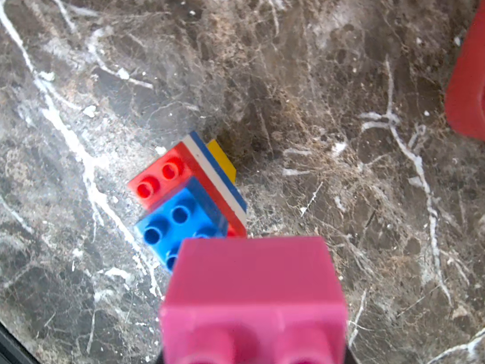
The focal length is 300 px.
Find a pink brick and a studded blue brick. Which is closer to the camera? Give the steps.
Pink brick: pixel (254, 313), depth ≈ 5.4 cm
Studded blue brick: pixel (189, 217), depth ≈ 13.7 cm
Comparison: 5.4 < 13.7
Answer: pink brick
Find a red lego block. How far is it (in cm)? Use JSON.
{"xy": [171, 170], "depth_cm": 15.4}
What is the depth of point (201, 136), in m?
0.247
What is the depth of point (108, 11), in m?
0.226
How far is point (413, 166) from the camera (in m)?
0.258
